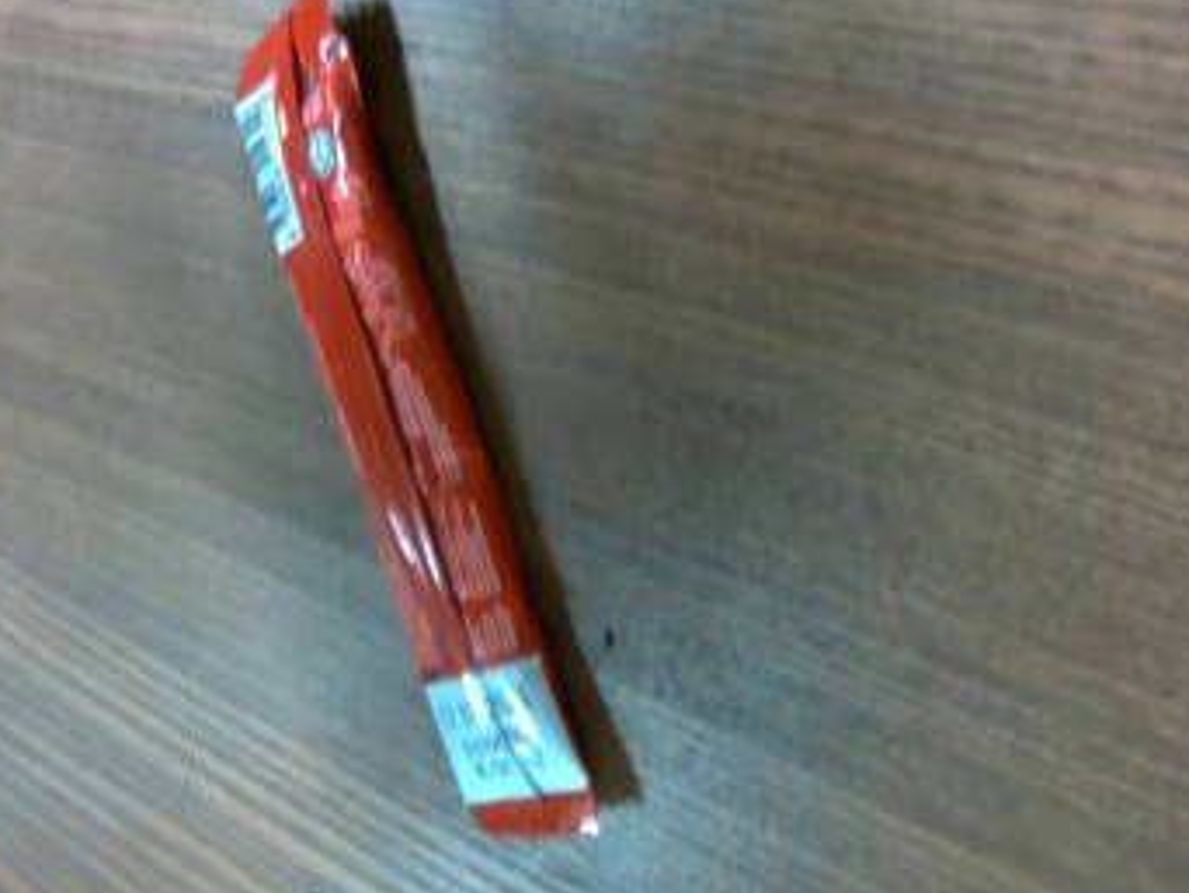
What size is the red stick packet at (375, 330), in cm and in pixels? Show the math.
Physical size ≈ 15.4 cm
Edges: (273, 29), (546, 835)
Apparent size = √((546 - 273)² + (835 - 29)²) = 851 px
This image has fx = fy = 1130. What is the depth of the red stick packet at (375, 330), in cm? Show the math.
Distance = focal length × physical size / apparent size = 1130 × 15.4 / 851 = 20.4 cm
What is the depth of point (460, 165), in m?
0.20
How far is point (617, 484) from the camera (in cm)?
19.0
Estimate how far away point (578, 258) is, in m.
0.19
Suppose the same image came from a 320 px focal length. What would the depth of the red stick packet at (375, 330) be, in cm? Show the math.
Distance = focal length × physical size / apparent size = 320 × 15.4 / 851 = 5.8 cm
